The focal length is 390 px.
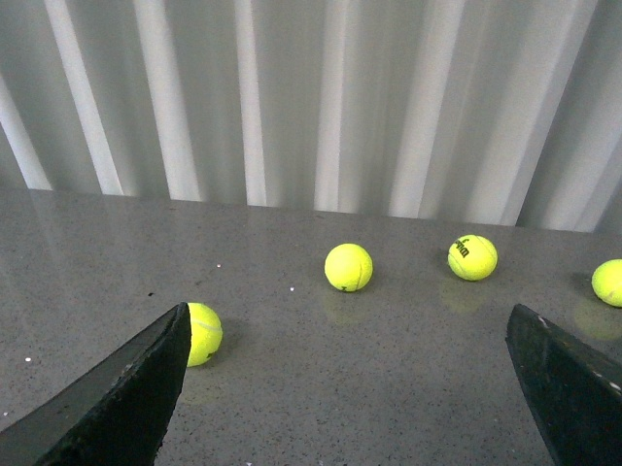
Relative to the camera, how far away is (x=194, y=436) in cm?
35.9

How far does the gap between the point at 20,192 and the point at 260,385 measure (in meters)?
0.679

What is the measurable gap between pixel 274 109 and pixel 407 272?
0.355 meters

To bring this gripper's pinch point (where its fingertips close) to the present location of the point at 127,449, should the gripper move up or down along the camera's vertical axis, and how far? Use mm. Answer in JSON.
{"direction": "down", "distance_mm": 18}

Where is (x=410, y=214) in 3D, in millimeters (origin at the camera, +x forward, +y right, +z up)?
(750, 193, 48)

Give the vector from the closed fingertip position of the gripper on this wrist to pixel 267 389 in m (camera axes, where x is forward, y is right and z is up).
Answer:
(0.305, -0.054, -0.137)

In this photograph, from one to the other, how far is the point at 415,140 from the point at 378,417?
0.470m

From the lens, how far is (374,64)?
0.631m

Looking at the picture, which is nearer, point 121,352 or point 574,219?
point 121,352

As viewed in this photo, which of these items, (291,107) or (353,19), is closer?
(353,19)

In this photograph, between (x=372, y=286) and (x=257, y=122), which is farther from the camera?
(x=257, y=122)

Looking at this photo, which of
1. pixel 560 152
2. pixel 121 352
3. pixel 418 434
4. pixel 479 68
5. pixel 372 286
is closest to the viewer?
pixel 121 352

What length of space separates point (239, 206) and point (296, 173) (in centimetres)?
12.9

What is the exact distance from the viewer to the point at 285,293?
542mm

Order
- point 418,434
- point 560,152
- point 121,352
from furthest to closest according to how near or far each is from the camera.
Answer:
point 560,152 → point 418,434 → point 121,352

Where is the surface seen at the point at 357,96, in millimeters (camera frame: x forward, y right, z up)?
(647, 78, 238)

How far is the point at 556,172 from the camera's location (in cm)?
70.4

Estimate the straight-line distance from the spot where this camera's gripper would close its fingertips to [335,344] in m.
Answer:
0.381

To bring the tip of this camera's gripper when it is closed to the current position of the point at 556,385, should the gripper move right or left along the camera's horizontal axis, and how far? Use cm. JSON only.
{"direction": "right", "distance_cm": 4.4}

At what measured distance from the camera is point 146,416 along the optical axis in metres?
0.078

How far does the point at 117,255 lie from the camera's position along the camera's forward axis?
1.960 feet

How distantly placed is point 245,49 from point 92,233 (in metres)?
0.395

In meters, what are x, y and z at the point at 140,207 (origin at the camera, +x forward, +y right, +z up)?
(0.736, -0.324, 0.060)

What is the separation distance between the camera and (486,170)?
70.9 cm

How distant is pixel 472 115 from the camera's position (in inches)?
26.15

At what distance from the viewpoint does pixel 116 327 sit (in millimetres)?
469

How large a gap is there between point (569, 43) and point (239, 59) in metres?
0.502
